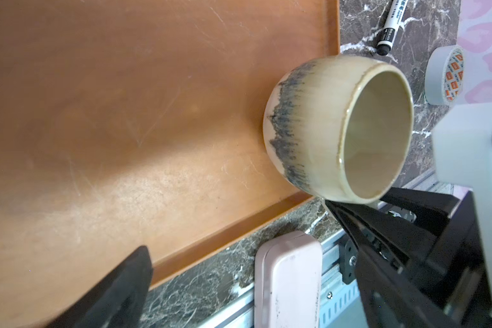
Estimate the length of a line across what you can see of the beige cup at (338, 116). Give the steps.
Actual span ≈ 8.8 cm
Opposite edges: (328, 199), (347, 55)
Span in the image = √((347 − 328)² + (199 − 55)²) = 145 px
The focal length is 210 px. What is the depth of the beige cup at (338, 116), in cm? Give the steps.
Depth = focal length × actual span / span in the image = 210 × 8.8 / 145 = 12.7 cm
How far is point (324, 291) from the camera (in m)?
0.285
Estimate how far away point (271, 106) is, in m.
0.165
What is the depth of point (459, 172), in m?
0.095
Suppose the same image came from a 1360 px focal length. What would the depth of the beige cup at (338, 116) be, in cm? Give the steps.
Depth = focal length × actual span / span in the image = 1360 × 8.8 / 145 = 82.5 cm
